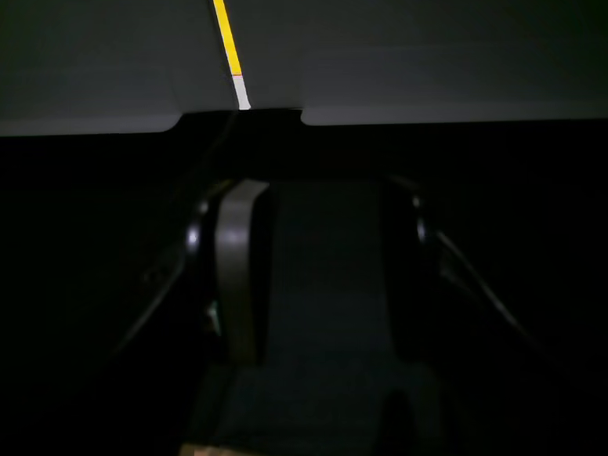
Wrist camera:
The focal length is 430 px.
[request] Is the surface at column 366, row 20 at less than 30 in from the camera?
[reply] yes
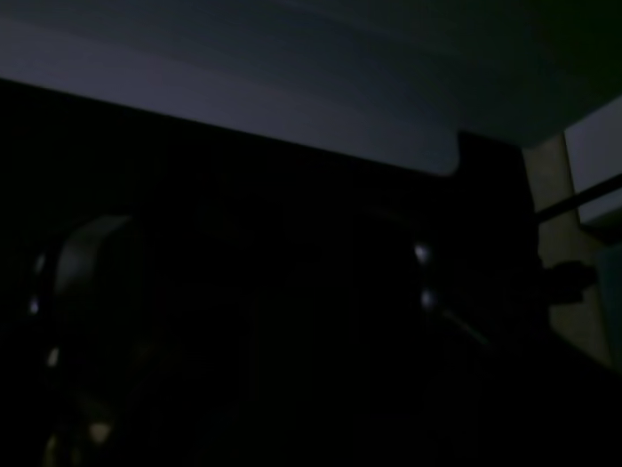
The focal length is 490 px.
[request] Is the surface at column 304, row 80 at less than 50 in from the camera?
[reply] yes
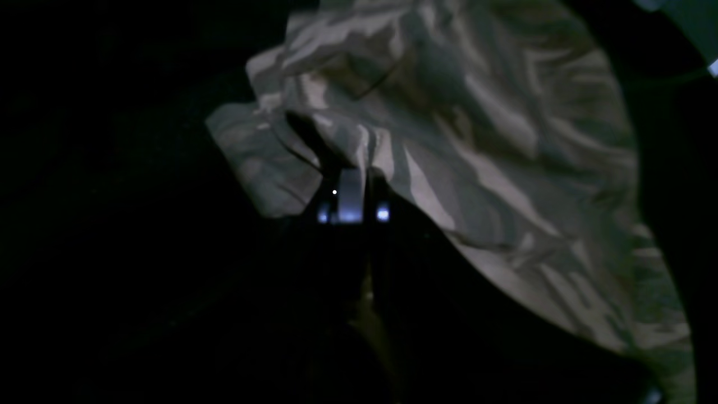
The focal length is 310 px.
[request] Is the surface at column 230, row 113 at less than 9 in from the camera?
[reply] yes
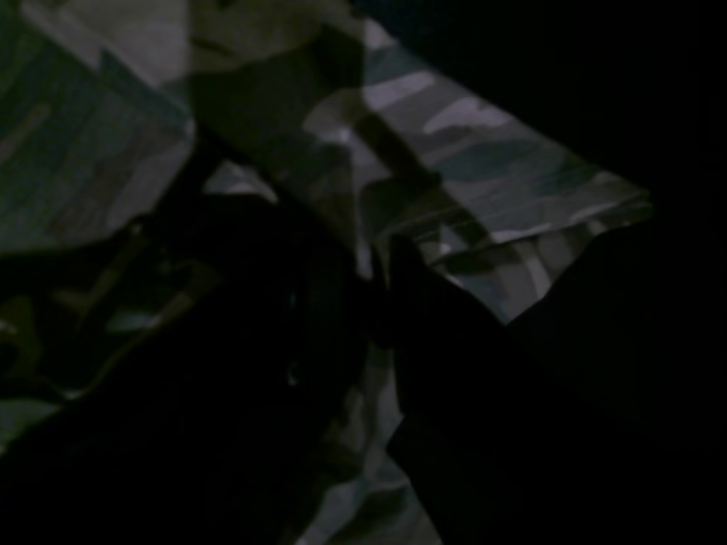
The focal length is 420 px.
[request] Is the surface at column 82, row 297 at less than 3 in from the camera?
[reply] no
